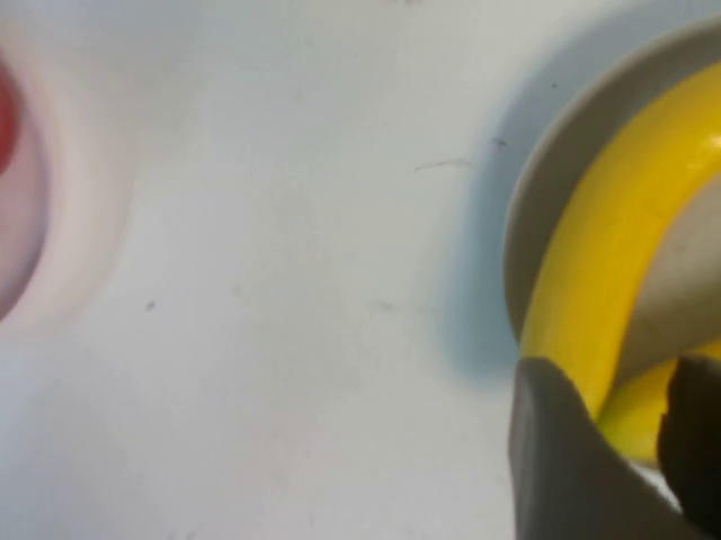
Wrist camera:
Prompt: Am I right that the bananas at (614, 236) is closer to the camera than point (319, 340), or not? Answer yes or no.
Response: Yes

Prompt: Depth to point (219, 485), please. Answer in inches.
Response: Looks like 13.6in.

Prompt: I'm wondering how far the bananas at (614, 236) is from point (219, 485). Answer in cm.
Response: Roughly 22.5cm.

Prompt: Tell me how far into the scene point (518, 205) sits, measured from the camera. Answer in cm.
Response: The camera is 29.0cm from point (518, 205).

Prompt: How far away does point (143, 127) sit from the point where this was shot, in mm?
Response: The camera is 318mm from point (143, 127).

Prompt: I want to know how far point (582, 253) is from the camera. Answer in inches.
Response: Its depth is about 9.7in.

